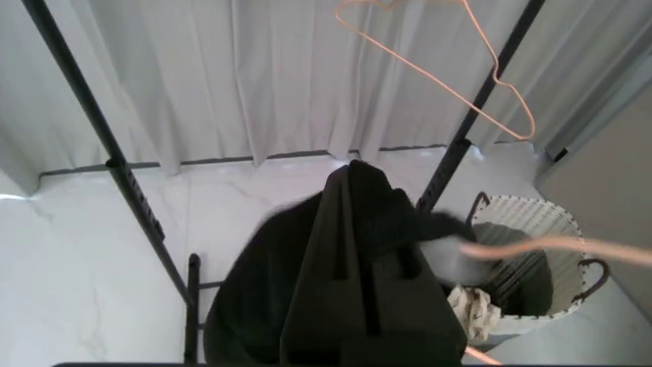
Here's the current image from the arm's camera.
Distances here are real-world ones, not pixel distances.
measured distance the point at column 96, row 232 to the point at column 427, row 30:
1.5 meters
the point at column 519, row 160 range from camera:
1.9 meters
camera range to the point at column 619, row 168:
1.4 meters
